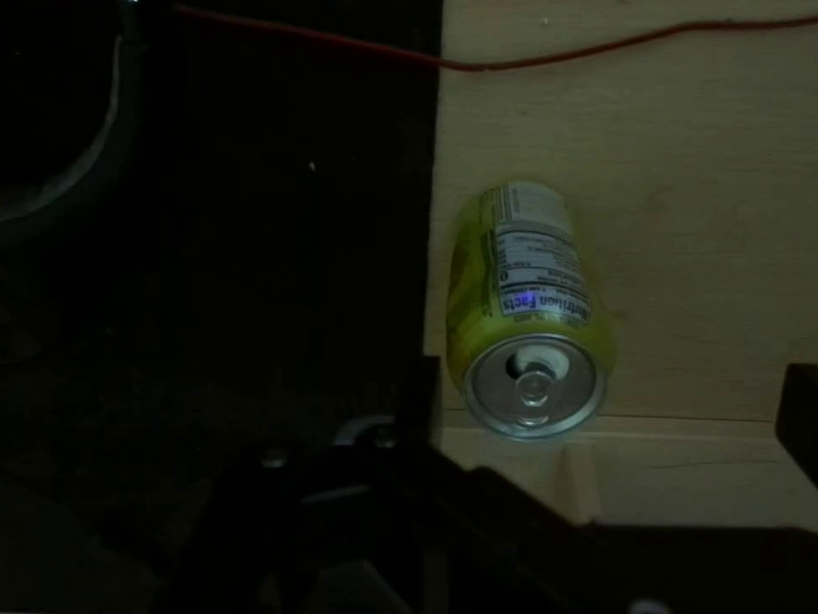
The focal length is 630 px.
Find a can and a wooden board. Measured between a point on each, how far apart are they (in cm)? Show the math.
Can: at (528, 327), depth ≈ 22.2 cm
Wooden board: at (782, 165), depth ≈ 30.8 cm
Offset across the image ≈ 15.0 cm
Depth offset = 30.8 − 22.2 = 8.6 cm
Straight-line distance = √(offset across the image² + depth offset²) = √(15.0² + 8.6²) = 17.3 cm
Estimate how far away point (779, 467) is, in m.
0.421
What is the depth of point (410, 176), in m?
0.316
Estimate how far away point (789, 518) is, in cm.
45.0
